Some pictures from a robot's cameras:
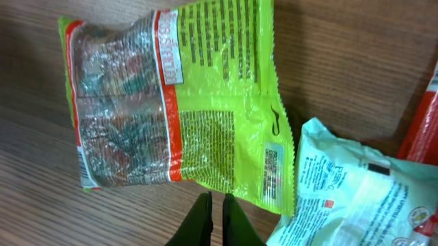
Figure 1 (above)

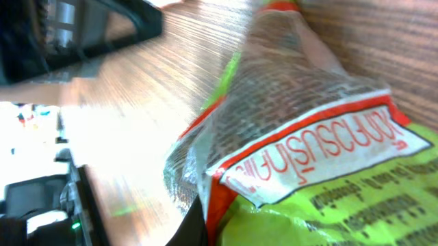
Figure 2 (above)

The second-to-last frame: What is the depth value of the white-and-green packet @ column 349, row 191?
0.127 metres.
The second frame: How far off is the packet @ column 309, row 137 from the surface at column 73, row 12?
0.381 metres.
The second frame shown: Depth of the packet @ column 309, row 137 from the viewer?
0.071 metres.
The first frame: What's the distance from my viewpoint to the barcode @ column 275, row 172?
0.141 metres.
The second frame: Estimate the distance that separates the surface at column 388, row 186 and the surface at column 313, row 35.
0.071 metres.
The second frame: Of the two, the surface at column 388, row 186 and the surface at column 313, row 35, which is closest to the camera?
The surface at column 388, row 186.
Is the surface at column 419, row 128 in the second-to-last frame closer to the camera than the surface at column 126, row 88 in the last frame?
Yes.
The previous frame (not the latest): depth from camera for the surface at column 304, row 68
0.149 metres.
